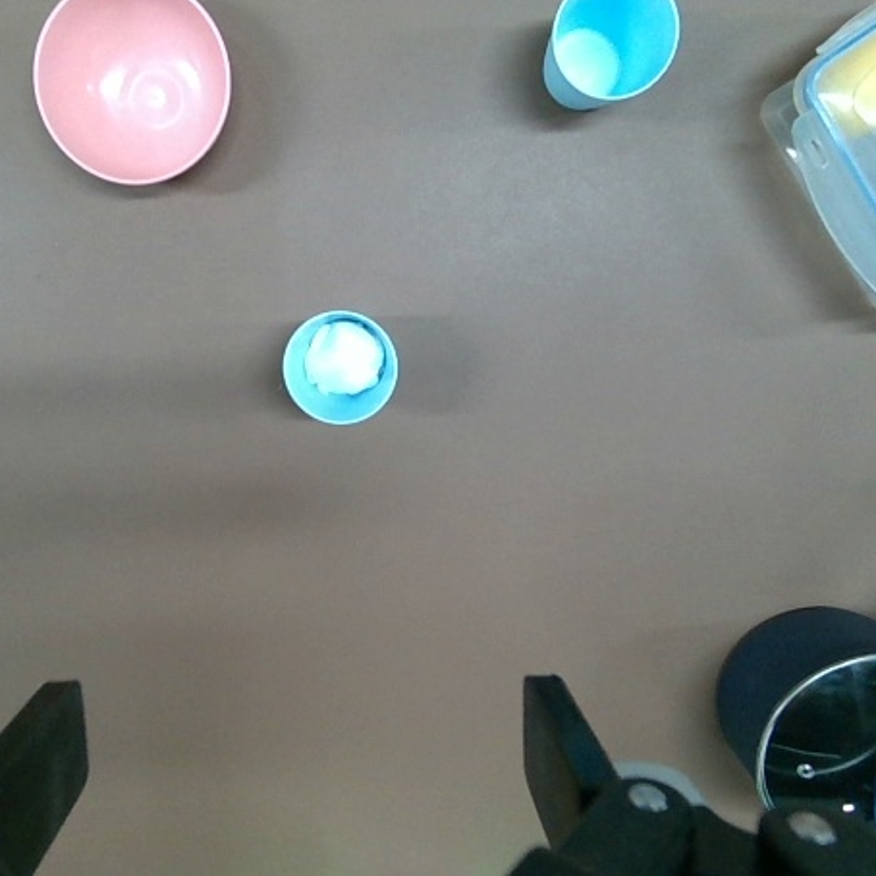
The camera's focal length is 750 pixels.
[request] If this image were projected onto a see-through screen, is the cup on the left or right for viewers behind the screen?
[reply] left
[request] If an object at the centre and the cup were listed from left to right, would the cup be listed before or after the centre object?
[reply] after
